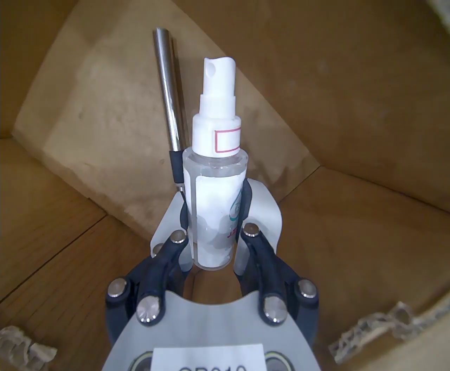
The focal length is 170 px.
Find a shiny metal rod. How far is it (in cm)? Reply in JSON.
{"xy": [161, 36], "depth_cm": 13.6}
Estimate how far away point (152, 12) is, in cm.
14.3
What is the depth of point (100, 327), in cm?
13.7
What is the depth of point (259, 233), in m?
0.086
